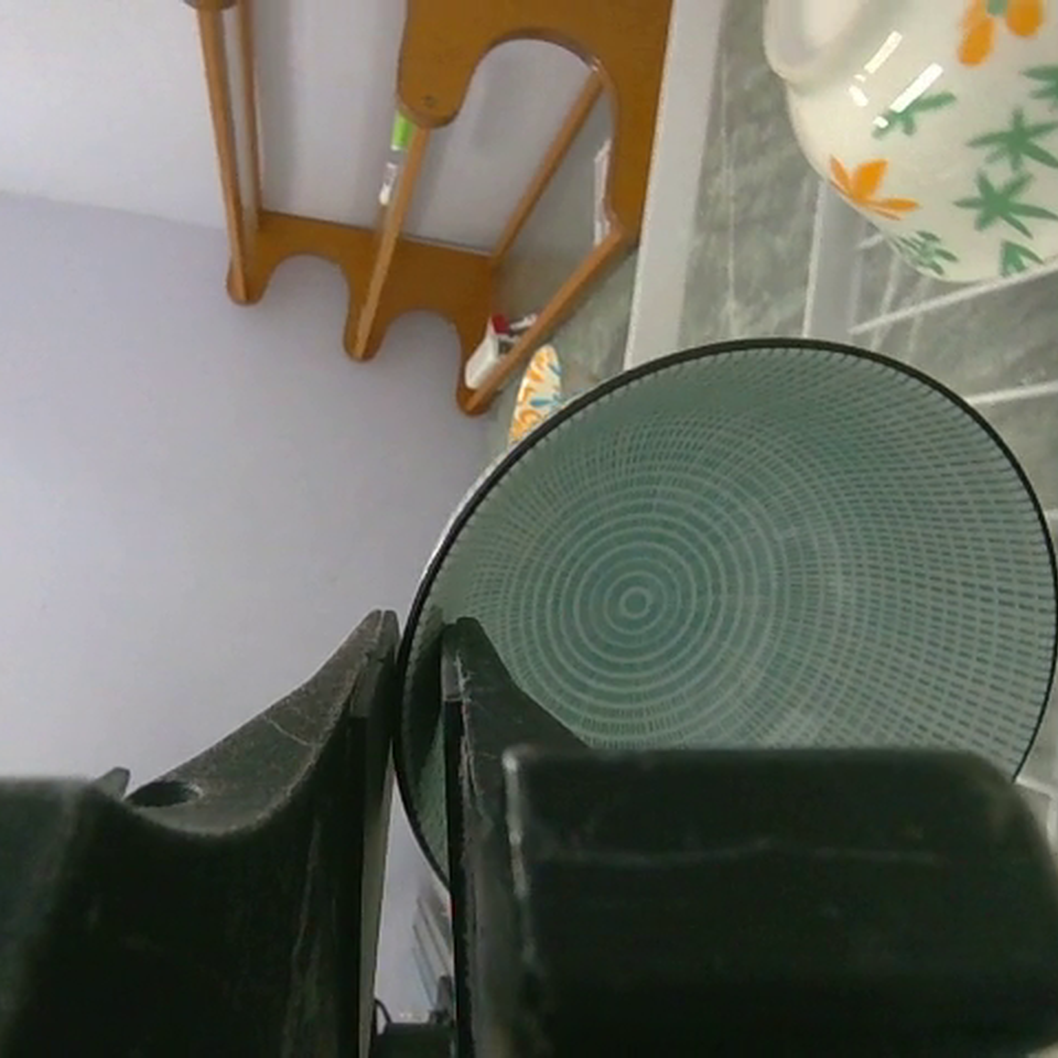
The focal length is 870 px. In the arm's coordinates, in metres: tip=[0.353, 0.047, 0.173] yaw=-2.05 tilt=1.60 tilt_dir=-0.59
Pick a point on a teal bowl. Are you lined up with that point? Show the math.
Teal bowl: at (748, 596)
Where the gripper would land, going straight down: (835, 678)
Gap right in the image ≈ 0.004 m
Gap up in the image ≈ 0.013 m
Image right, in the arm's axes = (cos(yaw), sin(yaw)) = (cos(-2.05), sin(-2.05)) = (-0.461, -0.887)
Image up, in the arm's axes = (-sin(yaw), cos(yaw)) = (0.887, -0.461)
Move = gap right * image right + gap up * image up = 0.004 * (-0.461, -0.887) + 0.013 * (0.887, -0.461) = (0.010, -0.010) m
New position = tip + move = (0.353, 0.047) + (0.010, -0.010) = (0.363, 0.037) m
Length of the move = sqrt(0.010^2 + (-0.010)^2) = 0.014 m
Lined up (within 0.02 m)? 0.014 < 0.02, so yes
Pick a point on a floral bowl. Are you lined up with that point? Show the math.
Floral bowl: at (968, 111)
Where the gripper would land, going straight down: (835, 678)
Gap right in the image ≈ 0.081 m
Gap up in the image ≈ 0.072 m
Image right, in the arm's axes = (cos(yaw), sin(yaw)) = (cos(-2.05), sin(-2.05)) = (-0.461, -0.887)
Image up, in the arm's axes = (-sin(yaw), cos(yaw)) = (0.887, -0.461)
Move = gap right * image right + gap up * image up = 0.081 * (-0.461, -0.887) + 0.072 * (0.887, -0.461) = (0.027, -0.105) m
New position = tip + move = (0.353, 0.047) + (0.027, -0.105) = (0.380, -0.058) m
Length of the move = sqrt(0.027^2 + (-0.105)^2) = 0.108 m
Lined up (within 0.02 m)? 0.108 >= 0.02, so no
